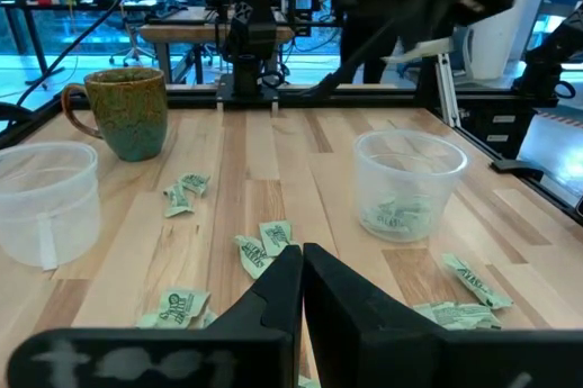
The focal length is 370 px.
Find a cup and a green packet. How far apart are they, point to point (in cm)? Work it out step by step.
Cup: pixel (125, 91), depth ≈ 47.2 cm
Green packet: pixel (490, 298), depth ≈ 30.7 cm
Offset in the image plane ≈ 43.7 cm
Depth offset = 47.2 − 30.7 = 16.5 cm
Distance = √(offset in the image plane² + depth offset²) = √(43.7² + 16.5²) = 46.7 cm
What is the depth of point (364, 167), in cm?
35.9
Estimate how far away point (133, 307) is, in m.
0.298
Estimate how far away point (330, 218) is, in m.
0.412
